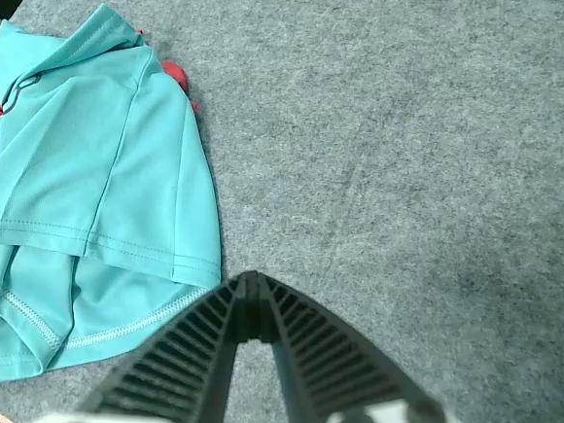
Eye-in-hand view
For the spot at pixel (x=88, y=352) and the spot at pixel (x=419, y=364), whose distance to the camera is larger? Looks like the spot at pixel (x=88, y=352).
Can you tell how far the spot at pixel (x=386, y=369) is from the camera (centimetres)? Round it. About 9 cm.
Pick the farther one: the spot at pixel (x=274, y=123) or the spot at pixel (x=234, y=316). The spot at pixel (x=274, y=123).
